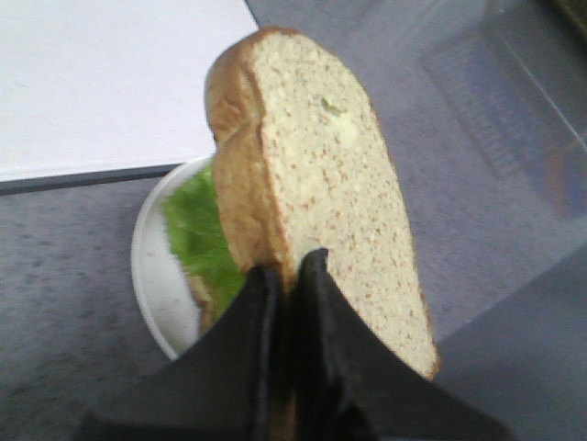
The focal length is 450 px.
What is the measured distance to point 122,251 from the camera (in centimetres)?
28.2

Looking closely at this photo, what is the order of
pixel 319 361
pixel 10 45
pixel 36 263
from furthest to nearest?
pixel 10 45
pixel 36 263
pixel 319 361

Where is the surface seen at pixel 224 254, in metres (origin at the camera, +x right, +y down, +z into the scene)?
(-0.043, 0.033, 0.273)

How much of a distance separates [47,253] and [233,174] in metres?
0.193

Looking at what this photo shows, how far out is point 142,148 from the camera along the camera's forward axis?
1.062 ft

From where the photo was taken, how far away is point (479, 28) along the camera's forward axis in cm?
90.6

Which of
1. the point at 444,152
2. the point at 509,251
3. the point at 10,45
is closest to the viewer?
the point at 10,45

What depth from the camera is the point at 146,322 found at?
266mm

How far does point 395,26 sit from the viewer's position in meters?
0.695

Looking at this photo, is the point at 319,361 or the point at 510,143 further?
the point at 510,143

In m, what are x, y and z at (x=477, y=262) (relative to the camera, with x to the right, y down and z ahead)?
(0.197, 0.067, 0.487)

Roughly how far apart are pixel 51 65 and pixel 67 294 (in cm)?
16.7

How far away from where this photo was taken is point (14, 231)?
0.257 m

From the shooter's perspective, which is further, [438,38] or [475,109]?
[438,38]

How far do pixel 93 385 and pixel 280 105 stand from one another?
0.640 feet

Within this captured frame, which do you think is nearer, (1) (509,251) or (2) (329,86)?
(2) (329,86)

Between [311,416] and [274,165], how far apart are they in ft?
0.196

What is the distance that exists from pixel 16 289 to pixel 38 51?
6.84 inches

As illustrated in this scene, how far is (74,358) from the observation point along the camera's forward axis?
240 millimetres

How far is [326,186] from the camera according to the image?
137 mm

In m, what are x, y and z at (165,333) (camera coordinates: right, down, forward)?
(-0.072, 0.074, 0.252)

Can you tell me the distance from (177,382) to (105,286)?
8.79 inches

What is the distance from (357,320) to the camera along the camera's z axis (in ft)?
0.303
